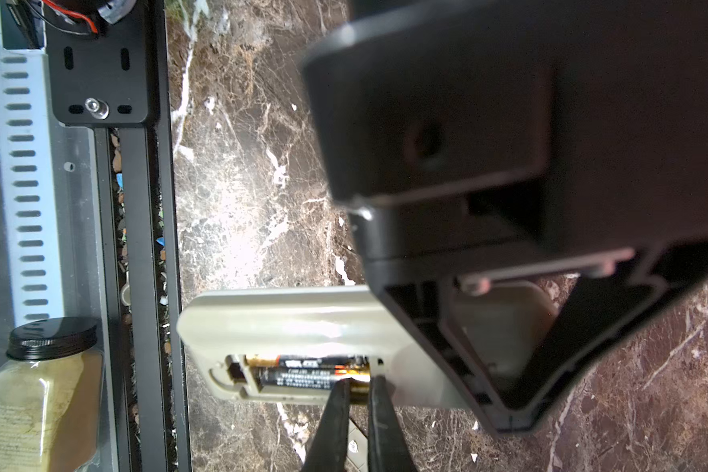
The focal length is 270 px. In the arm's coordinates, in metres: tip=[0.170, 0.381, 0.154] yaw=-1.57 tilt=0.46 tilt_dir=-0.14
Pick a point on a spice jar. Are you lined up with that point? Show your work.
Spice jar: pixel (45, 386)
Where the gripper would land: (342, 300)
Gap right in the picture ≈ -0.199 m
Gap up in the picture ≈ -0.041 m
Picture right, in the arm's axes = (cos(yaw), sin(yaw)) = (cos(-1.57), sin(-1.57)) = (0.001, -1.000)
Picture up, in the arm's axes = (-sin(yaw), cos(yaw)) = (1.000, 0.001)
Move = gap right × picture right + gap up × picture up = -0.199 × (0.001, -1.000) + (-0.041) × (1.000, 0.001) = (-0.041, 0.199) m
New position = tip + move = (0.170, 0.381) + (-0.041, 0.199) = (0.129, 0.580) m
Distance to move = √((-0.041)² + 0.199²) = 0.203 m
Lined up (within 0.02 m)? 0.203 ≥ 0.02, so no
